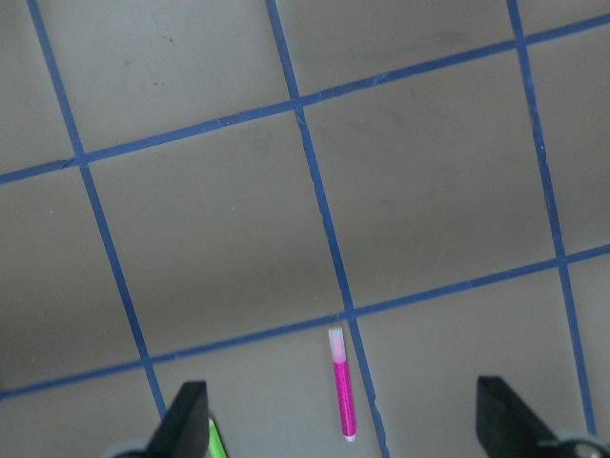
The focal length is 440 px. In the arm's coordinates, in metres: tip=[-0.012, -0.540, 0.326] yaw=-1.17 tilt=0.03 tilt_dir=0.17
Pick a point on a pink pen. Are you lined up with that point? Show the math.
Pink pen: at (335, 334)
Spot straight below the gripper: (316, 256)
Offset right in the picture ≈ 0.019 m
Offset up in the picture ≈ -0.088 m
Picture right, in the arm's axes = (cos(yaw), sin(yaw)) = (cos(-1.17), sin(-1.17)) = (0.390, -0.921)
Picture up, in the arm's axes = (-sin(yaw), cos(yaw)) = (0.921, 0.390)
Move = offset right × picture right + offset up × picture up = 0.019 × (0.390, -0.921) + (-0.088) × (0.921, 0.390) = (-0.074, -0.052) m
Target = tip + move = (-0.012, -0.540) + (-0.074, -0.052) = (-0.086, -0.592) m
Length of the move = √((-0.074)² + (-0.052)²) = 0.090 m
Lined up (within 0.02 m)? 0.090 ≥ 0.02, so no
